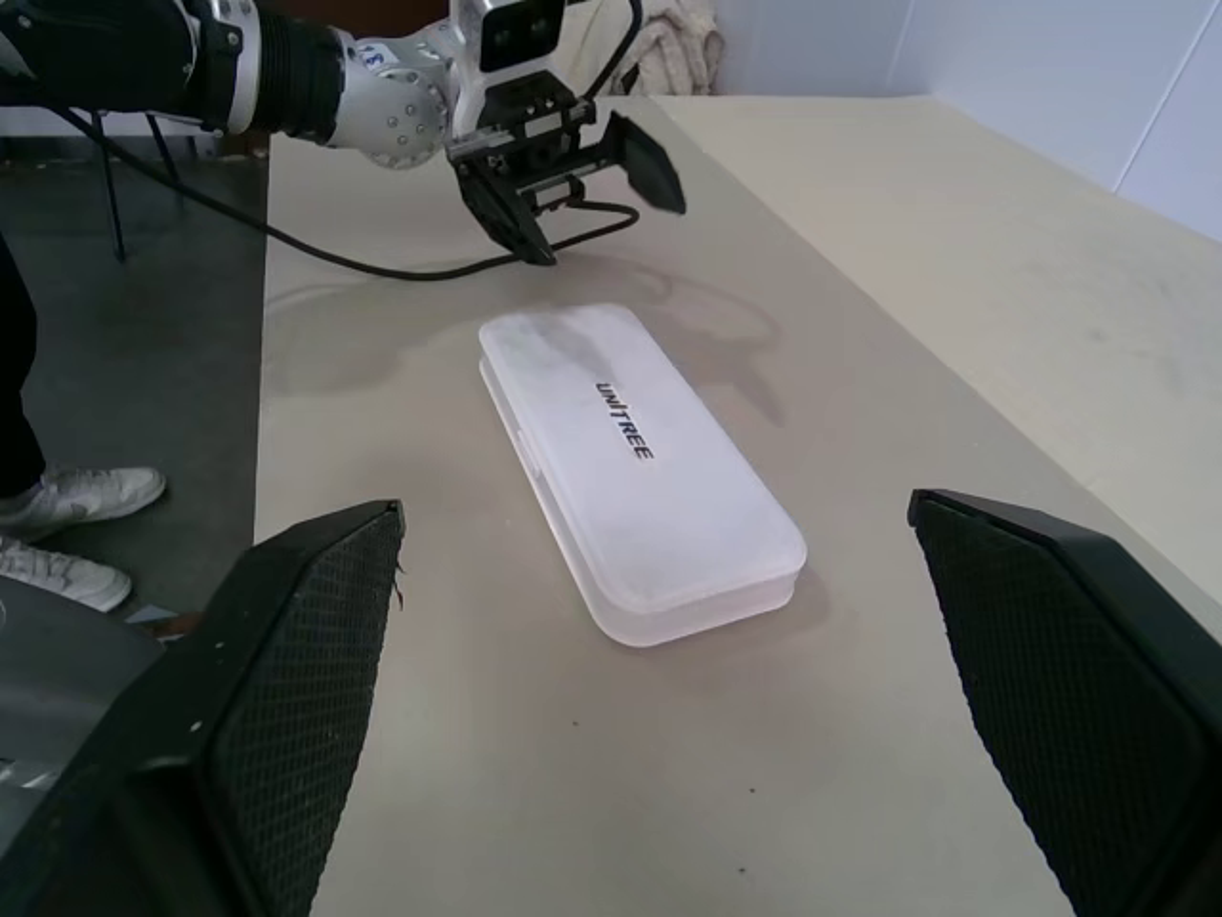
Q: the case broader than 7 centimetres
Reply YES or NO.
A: YES.
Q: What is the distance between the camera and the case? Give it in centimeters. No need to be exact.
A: 33 centimetres.
